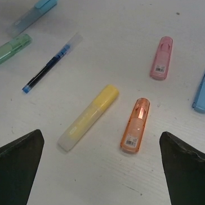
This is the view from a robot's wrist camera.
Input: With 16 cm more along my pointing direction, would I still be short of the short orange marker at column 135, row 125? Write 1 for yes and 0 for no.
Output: 0
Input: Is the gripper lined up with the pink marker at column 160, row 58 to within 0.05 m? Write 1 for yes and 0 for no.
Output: 0
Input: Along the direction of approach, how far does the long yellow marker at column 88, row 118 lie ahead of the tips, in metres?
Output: 0.116
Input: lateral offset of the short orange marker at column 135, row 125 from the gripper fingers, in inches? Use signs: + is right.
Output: +1.6
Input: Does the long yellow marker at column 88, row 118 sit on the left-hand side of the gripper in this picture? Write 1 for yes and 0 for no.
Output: 1
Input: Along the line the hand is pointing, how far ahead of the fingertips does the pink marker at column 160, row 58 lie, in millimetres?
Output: 214
